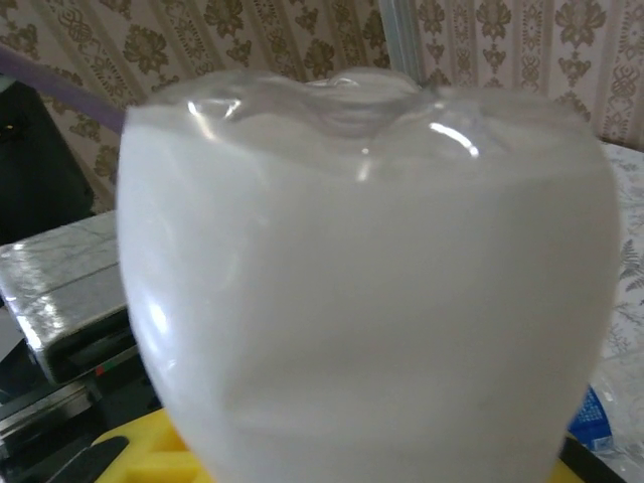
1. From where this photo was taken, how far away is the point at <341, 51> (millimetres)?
775 mm
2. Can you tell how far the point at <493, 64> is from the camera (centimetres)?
67.4 cm
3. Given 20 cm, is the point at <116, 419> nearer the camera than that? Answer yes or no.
yes
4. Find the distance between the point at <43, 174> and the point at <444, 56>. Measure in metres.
0.777 m
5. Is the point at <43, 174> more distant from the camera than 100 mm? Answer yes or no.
yes
